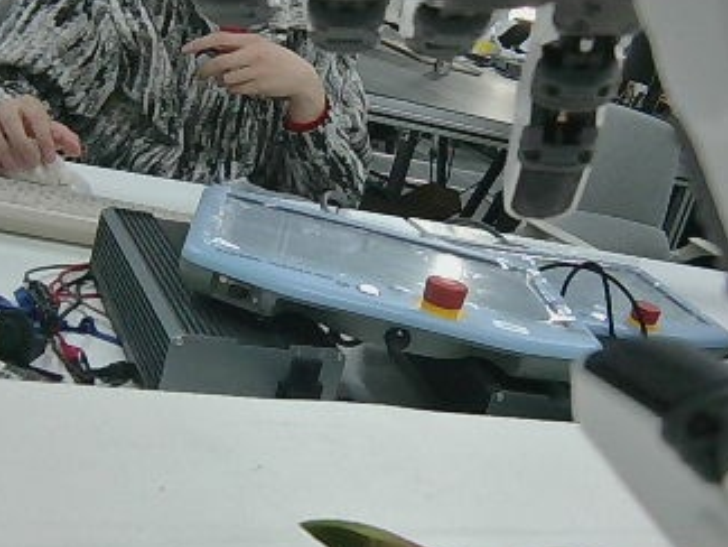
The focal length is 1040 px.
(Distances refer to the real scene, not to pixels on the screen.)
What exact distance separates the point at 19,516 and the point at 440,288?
357 mm

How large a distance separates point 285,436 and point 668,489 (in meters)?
0.297

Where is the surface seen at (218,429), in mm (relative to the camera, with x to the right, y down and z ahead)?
(-53, 57, 380)

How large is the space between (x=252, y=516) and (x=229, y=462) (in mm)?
31

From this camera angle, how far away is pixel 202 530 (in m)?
0.320

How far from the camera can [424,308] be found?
612mm

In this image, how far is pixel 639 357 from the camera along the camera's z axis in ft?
0.389

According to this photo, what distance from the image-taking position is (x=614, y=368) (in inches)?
4.71

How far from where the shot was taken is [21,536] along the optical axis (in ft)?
0.961

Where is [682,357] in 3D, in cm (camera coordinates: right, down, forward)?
(3.5, 0.9, 11.4)

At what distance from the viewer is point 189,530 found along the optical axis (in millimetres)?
318

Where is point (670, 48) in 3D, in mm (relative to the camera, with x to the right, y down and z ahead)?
(24, -17, 80)

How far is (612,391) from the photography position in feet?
0.385

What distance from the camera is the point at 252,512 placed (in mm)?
337

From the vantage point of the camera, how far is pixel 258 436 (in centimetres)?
38.6
